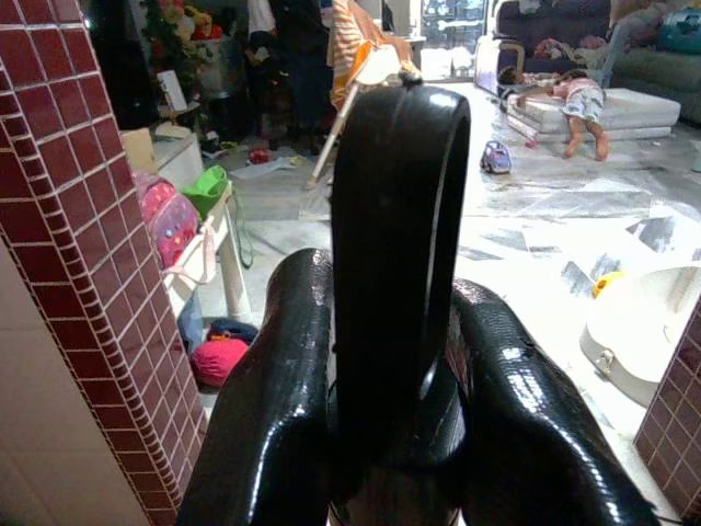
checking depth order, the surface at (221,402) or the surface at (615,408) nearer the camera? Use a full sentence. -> Weighing the surface at (221,402) against the surface at (615,408) for camera distance, the nearer is the surface at (221,402).
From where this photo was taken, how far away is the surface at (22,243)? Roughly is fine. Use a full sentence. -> From where the picture was taken, the surface at (22,243) is about 483mm away.
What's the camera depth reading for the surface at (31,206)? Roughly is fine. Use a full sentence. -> In camera coordinates, the surface at (31,206) has a depth of 459mm.
